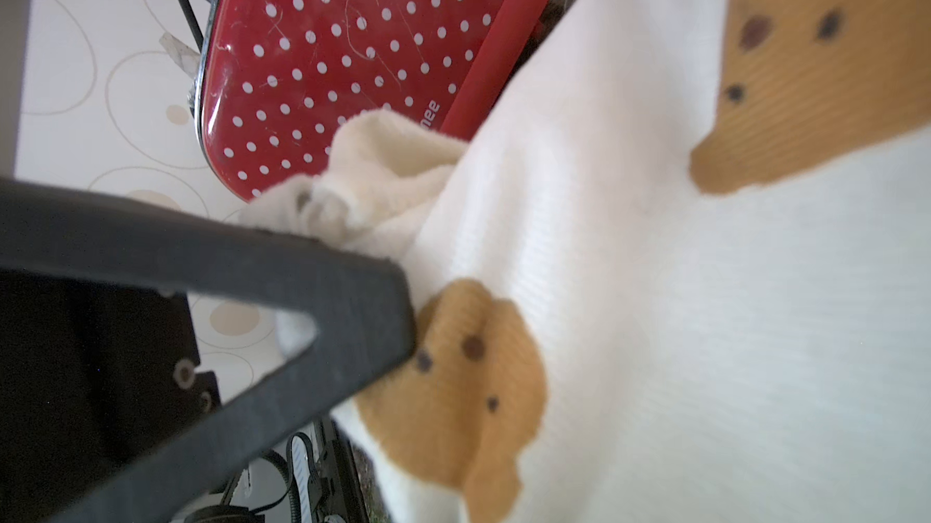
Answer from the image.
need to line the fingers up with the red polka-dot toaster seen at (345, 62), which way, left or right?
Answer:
Left.
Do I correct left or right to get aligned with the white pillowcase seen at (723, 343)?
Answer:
Right.
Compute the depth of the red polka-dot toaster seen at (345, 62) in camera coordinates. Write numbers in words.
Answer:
Twenty-four centimetres.
